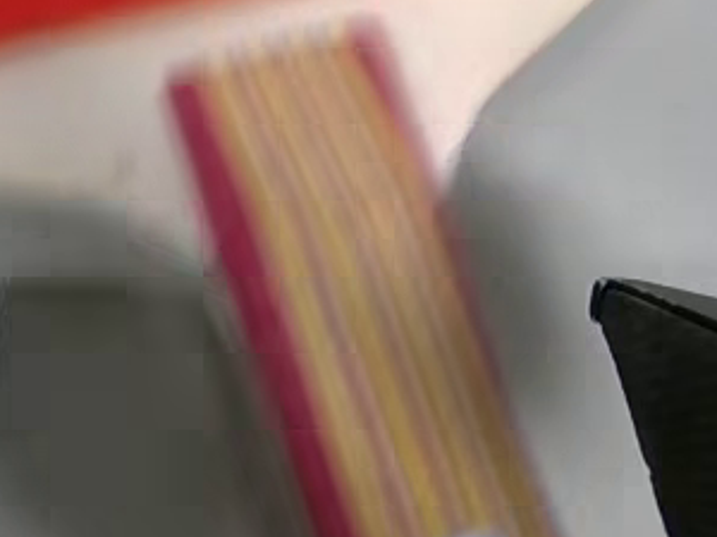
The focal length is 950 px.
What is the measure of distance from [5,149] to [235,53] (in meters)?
0.028

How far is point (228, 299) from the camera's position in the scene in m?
0.106

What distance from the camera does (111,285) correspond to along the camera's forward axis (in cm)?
11.7

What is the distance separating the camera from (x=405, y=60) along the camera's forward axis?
114mm

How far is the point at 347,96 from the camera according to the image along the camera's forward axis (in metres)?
0.109

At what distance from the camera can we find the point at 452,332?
4.23 inches

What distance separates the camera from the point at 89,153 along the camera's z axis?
10.4cm

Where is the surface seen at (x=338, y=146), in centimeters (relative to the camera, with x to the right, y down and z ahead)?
(-0.2, -1.4, 10.8)

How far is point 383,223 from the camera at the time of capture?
0.357 feet

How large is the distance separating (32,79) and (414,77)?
0.146ft

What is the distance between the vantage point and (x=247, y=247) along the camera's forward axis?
10.5 centimetres

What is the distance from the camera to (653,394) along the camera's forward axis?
99 mm

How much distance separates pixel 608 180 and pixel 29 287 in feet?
0.262

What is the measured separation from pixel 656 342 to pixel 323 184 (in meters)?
0.038

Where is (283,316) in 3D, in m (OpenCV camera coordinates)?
(-0.008, 0.005, 0.103)

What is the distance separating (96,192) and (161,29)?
0.066 ft

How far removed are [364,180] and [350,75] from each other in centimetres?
1.2

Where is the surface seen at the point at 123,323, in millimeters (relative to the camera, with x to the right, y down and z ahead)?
(-29, 7, 116)
